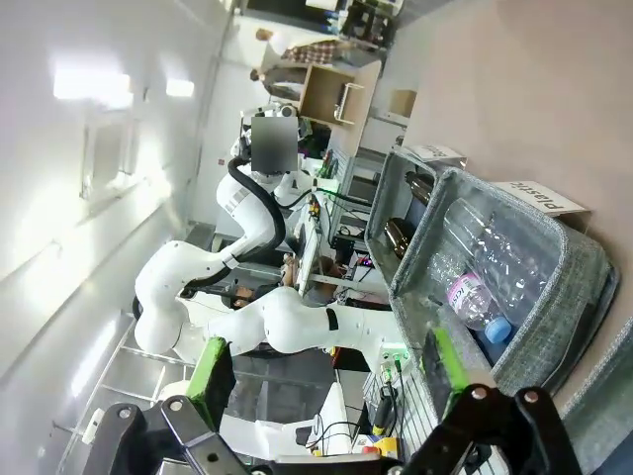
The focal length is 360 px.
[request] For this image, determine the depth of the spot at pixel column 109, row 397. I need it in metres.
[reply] 3.122 metres
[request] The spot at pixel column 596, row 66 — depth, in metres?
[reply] 0.286 metres
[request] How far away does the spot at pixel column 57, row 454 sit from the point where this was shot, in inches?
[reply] 92.9 inches
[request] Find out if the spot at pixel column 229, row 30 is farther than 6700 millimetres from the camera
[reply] no
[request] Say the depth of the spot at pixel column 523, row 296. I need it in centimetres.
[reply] 32.9 centimetres
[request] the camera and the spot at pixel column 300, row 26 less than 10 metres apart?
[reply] yes
